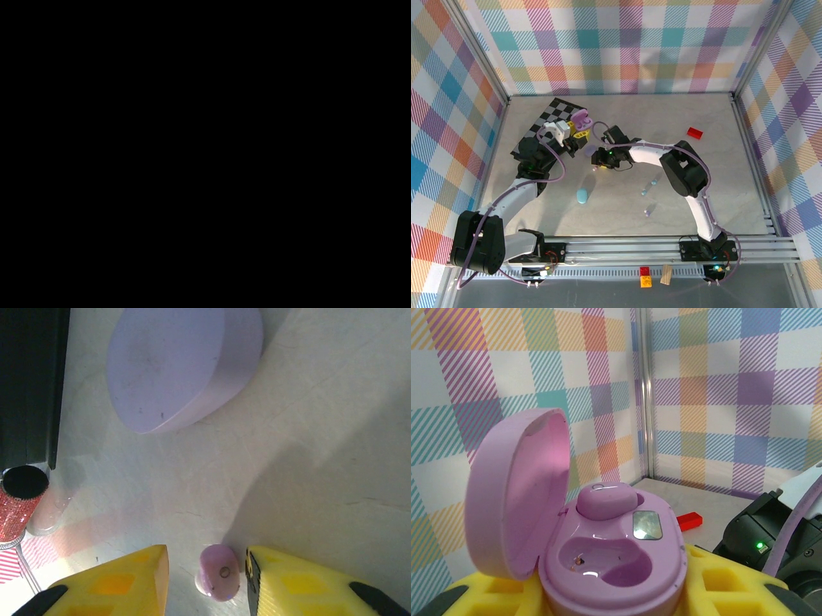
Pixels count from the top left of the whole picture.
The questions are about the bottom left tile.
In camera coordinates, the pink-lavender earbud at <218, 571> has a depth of 0.09 m.
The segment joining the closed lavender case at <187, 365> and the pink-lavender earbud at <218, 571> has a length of 0.07 m.
